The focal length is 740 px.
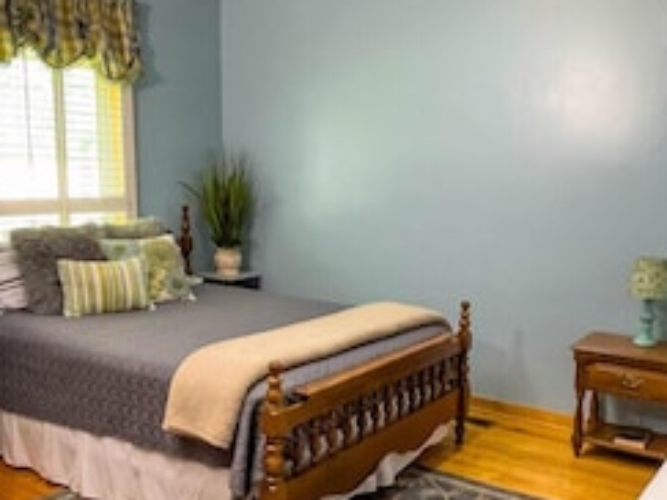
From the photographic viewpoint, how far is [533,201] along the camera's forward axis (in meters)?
3.95

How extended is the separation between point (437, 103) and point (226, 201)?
4.98ft

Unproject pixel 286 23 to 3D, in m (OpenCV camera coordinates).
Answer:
(-0.27, -1.41, 4.83)

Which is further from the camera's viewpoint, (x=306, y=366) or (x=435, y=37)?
(x=435, y=37)

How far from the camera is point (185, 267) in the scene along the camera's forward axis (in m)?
4.60

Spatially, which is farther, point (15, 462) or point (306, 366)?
point (15, 462)

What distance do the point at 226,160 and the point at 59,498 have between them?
265cm

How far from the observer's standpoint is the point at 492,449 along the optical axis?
11.8 feet

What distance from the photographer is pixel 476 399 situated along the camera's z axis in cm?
424

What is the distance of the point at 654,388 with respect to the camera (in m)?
3.21

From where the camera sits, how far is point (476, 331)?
4222 millimetres

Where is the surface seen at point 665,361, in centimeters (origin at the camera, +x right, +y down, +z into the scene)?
(150, 50, 318)

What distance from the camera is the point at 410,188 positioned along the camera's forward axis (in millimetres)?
4403

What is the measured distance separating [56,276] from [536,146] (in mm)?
2493

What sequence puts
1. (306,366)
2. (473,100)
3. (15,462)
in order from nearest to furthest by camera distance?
(306,366) < (15,462) < (473,100)

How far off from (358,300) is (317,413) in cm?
214

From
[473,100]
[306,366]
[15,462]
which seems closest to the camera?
[306,366]

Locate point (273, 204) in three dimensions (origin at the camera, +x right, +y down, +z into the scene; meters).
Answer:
(-0.38, -0.29, 5.02)

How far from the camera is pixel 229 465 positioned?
2.59m

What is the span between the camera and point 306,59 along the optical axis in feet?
15.6

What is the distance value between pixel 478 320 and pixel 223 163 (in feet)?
6.82

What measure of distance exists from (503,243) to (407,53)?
4.04 ft

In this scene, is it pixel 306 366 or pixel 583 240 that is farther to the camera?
pixel 583 240
